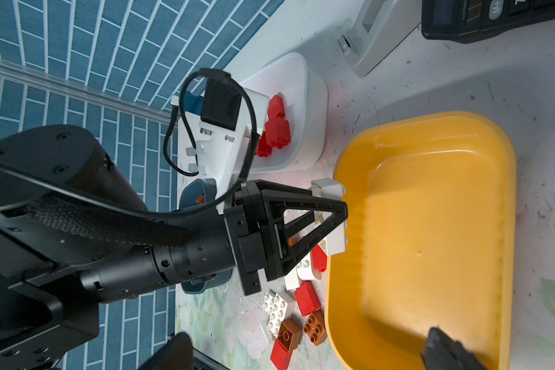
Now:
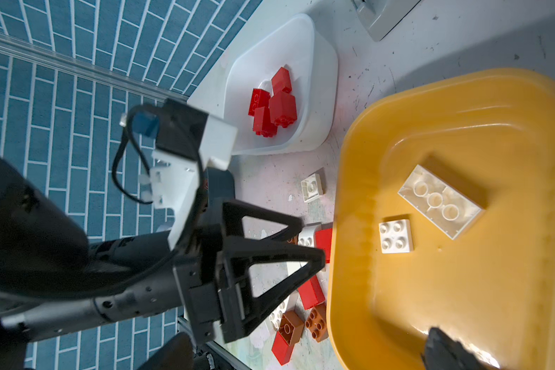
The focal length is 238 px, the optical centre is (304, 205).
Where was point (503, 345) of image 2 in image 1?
[473, 332]
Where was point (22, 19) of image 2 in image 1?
[18, 44]
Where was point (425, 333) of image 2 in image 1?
[411, 328]
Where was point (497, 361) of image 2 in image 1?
[469, 345]
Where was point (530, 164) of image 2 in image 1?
[486, 182]
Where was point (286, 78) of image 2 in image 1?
[280, 104]
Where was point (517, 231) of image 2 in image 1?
[479, 236]
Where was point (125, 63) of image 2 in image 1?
[118, 85]
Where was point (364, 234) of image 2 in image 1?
[355, 243]
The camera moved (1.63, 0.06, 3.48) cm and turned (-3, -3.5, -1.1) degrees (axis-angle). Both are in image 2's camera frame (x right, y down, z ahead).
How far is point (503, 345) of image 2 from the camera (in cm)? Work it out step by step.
Match in image 1: (473, 332)
Lens distortion: small, but non-square pixels can throw off triangulation
Estimated depth ≈ 19.1 cm
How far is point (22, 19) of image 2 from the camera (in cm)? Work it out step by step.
Match in image 1: (18, 44)
Lens distortion: small, but non-square pixels can throw off triangulation
Estimated depth ≈ 55.7 cm
